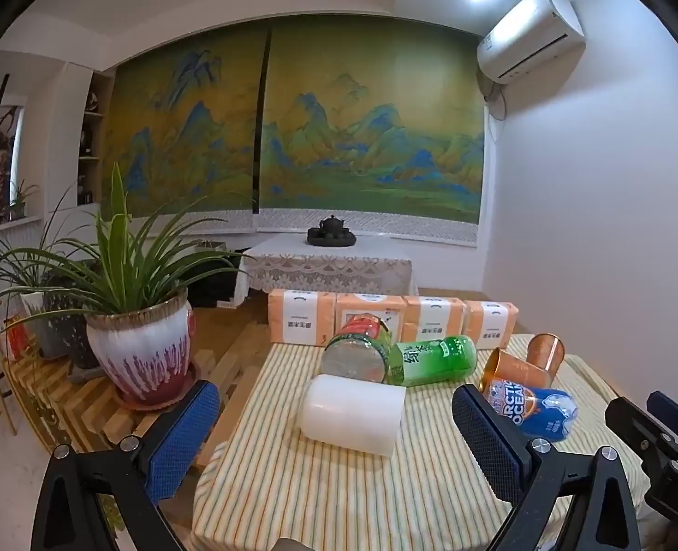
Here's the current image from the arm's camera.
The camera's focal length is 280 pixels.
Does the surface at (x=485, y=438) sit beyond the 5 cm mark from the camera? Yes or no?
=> yes
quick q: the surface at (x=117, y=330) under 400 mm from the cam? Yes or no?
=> yes
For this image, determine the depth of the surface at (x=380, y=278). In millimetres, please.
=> Maybe 1145 mm.
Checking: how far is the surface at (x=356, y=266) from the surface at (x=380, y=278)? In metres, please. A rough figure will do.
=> They're about 0.11 m apart.
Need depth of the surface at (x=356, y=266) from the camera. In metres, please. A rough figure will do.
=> 1.14 m from the camera.
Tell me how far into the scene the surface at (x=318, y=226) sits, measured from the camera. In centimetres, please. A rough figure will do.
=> Roughly 180 cm.
